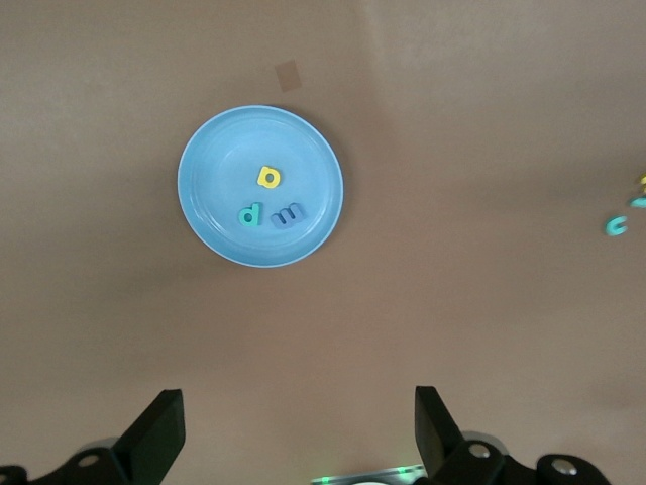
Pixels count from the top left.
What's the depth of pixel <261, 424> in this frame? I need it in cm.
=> 63.4
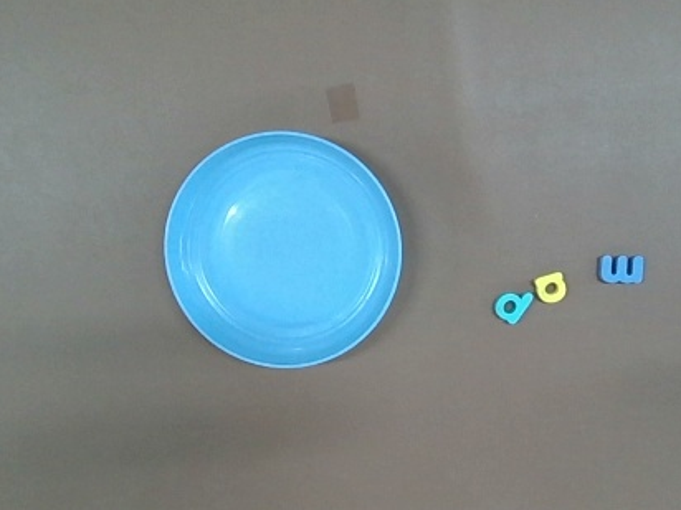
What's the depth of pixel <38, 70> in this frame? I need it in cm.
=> 56.9
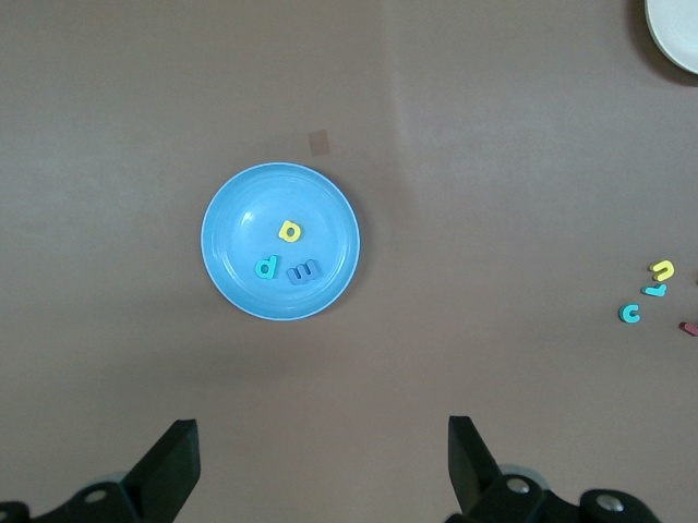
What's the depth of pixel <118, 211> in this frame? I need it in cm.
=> 54.7
